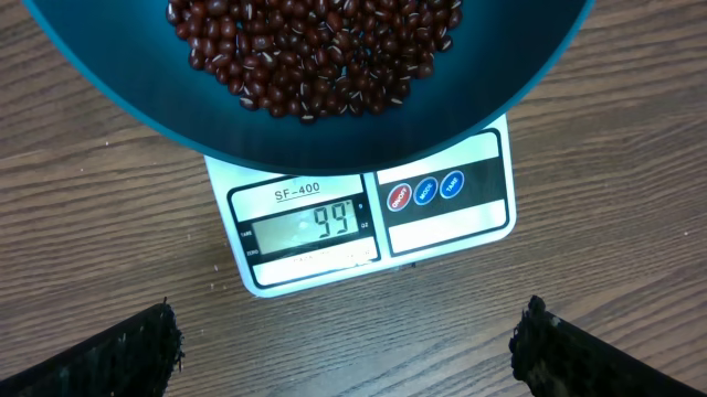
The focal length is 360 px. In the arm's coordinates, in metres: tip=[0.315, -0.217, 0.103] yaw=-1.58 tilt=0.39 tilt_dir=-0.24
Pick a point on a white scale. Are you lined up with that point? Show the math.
White scale: at (323, 229)
Spot straight below the gripper: (336, 249)
Error right in the picture ≈ -0.008 m
Error up in the picture ≈ 0.011 m
Picture right, in the arm's axes = (cos(yaw), sin(yaw)) = (cos(-1.58), sin(-1.58)) = (-0.009, -1.000)
Picture up, in the arm's axes = (-sin(yaw), cos(yaw)) = (1.000, -0.009)
Move = error right × picture right + error up × picture up = -0.008 × (-0.009, -1.000) + 0.011 × (1.000, -0.009) = (0.011, 0.008) m
Target = tip + move = (0.315, -0.217) + (0.011, 0.008) = (0.326, -0.209) m
Length of the move = √(0.011² + 0.008²) = 0.014 m
Lined up (within 0.02 m)? 0.014 < 0.02, so yes
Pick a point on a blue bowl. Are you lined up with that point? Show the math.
Blue bowl: at (114, 36)
Spot straight below the gripper: (336, 249)
Error right in the picture ≈ -0.074 m
Error up in the picture ≈ 0.082 m
Picture right, in the arm's axes = (cos(yaw), sin(yaw)) = (cos(-1.58), sin(-1.58)) = (-0.009, -1.000)
Picture up, in the arm's axes = (-sin(yaw), cos(yaw)) = (1.000, -0.009)
Move = error right × picture right + error up × picture up = -0.074 × (-0.009, -1.000) + 0.082 × (1.000, -0.009) = (0.083, 0.073) m
Target = tip + move = (0.315, -0.217) + (0.083, 0.073) = (0.398, -0.144) m
Length of the move = √(0.083² + 0.073²) = 0.111 m
Lined up (within 0.02 m)? 0.111 ≥ 0.02, so no
